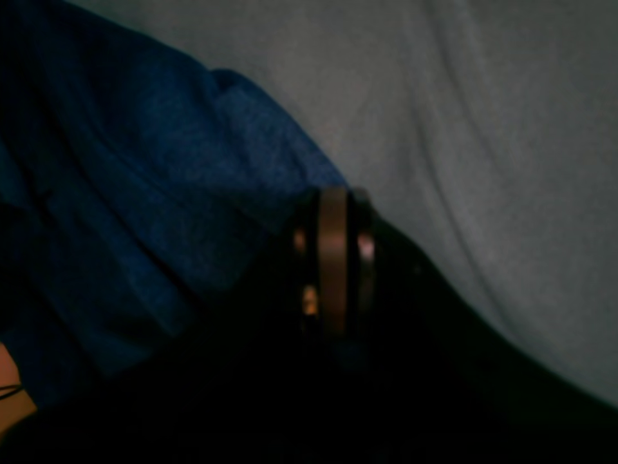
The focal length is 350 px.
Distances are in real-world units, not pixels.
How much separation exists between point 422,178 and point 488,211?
19 millimetres

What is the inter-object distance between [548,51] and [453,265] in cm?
5.5

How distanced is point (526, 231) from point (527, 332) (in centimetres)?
2.6

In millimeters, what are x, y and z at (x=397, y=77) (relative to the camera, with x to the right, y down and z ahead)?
(24, -42, 94)

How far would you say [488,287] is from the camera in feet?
0.291

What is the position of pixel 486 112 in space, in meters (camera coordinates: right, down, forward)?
(0.043, -0.029, 0.082)

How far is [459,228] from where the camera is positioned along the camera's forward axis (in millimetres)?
91

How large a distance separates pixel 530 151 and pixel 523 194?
10mm

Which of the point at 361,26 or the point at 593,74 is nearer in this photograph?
the point at 593,74

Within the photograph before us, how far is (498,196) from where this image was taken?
0.084 metres

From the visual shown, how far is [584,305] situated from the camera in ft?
0.251

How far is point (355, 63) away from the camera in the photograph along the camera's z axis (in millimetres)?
101

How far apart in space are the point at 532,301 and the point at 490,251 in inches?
0.62

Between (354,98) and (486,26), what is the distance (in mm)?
39

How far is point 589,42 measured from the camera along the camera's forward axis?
0.068m

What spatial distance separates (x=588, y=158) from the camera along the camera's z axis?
72mm

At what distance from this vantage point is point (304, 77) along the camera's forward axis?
4.42 inches

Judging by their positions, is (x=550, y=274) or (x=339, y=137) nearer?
(x=550, y=274)

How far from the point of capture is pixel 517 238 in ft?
0.271

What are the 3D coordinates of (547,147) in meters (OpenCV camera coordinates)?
(0.055, -0.019, 0.076)
